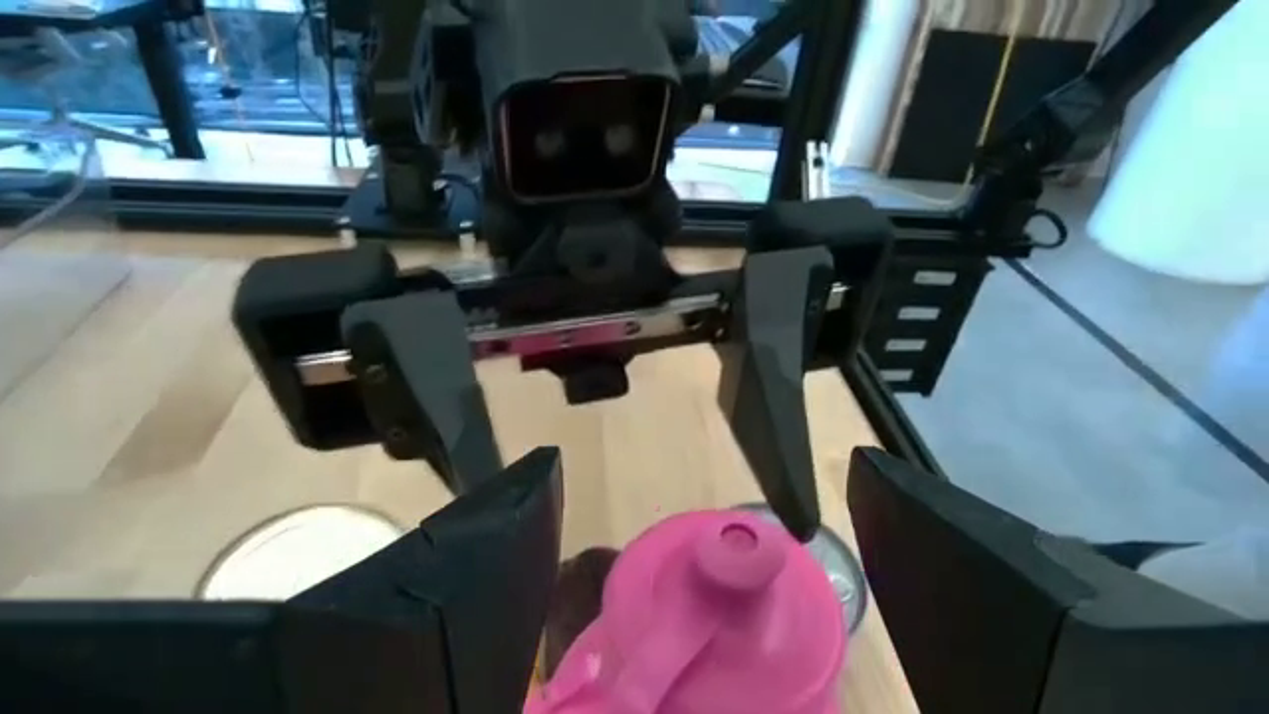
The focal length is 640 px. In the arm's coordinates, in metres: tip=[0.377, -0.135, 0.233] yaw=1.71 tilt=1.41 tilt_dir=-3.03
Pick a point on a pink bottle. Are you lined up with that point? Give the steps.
Pink bottle: pixel (716, 635)
Spot straight below the gripper: (678, 554)
Gap right in the image ≈ 0.008 m
Gap up in the image ≈ -0.009 m
Image right, in the arm's axes = (cos(yaw), sin(yaw)) = (cos(1.71), sin(1.71)) = (-0.139, 0.990)
Image up, in the arm's axes = (-sin(yaw), cos(yaw)) = (-0.990, -0.139)
Move = gap right × image right + gap up × image up = 0.008 × (-0.139, 0.990) + (-0.009) × (-0.990, -0.139) = (0.008, 0.009) m
Goal = tip + move = (0.377, -0.135) + (0.008, 0.009) = (0.385, -0.126) m
Distance to move = √(0.008² + 0.009²) = 0.012 m
Lined up (within 0.02 m)? 0.012 < 0.02, so yes
